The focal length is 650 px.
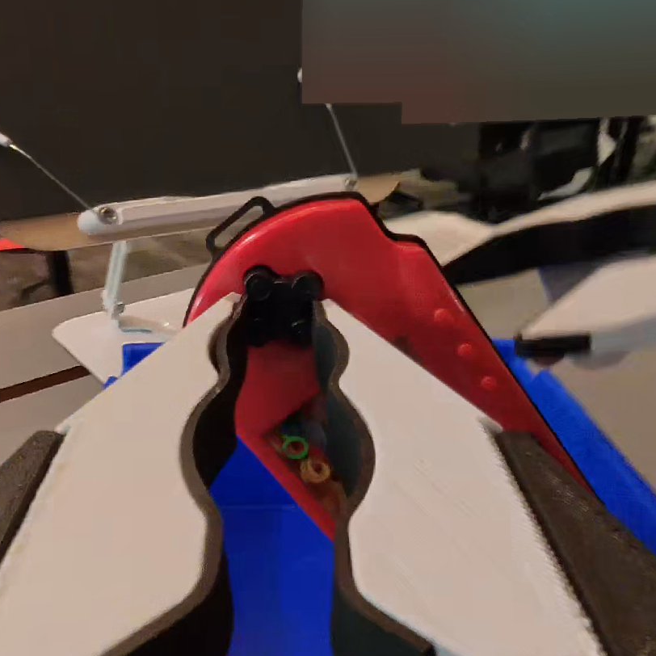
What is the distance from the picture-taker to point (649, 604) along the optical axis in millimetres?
71

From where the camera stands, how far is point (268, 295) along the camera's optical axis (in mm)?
145

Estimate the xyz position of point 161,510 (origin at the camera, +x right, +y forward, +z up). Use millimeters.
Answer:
(-21, 79, -23)

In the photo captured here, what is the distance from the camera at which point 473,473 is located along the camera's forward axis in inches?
3.47

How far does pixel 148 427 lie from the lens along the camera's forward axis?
93mm

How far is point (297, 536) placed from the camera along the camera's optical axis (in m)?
0.35

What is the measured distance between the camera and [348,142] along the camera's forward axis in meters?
0.53

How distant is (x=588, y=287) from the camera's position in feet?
0.52

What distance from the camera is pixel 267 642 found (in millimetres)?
284

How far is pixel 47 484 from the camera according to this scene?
0.08m
